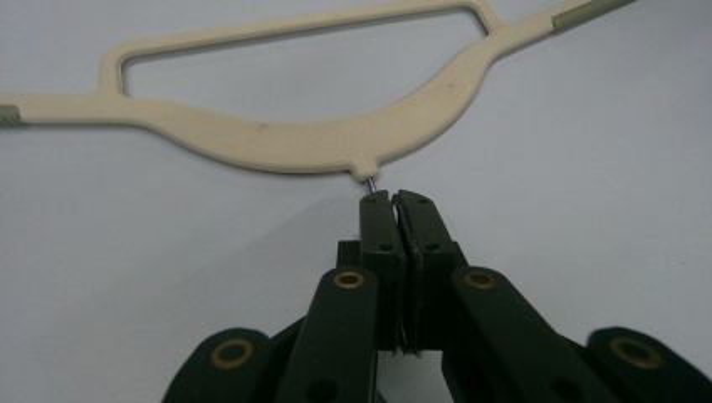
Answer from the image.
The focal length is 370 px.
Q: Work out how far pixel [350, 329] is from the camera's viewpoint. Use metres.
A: Maybe 0.06 metres.
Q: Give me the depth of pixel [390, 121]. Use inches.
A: Roughly 5 inches.
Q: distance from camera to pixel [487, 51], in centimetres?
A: Close to 15 centimetres.
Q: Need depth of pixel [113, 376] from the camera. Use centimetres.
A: Maybe 9 centimetres.
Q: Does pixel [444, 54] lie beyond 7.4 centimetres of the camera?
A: yep
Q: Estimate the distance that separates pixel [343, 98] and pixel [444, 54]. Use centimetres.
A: Roughly 5 centimetres in a straight line.
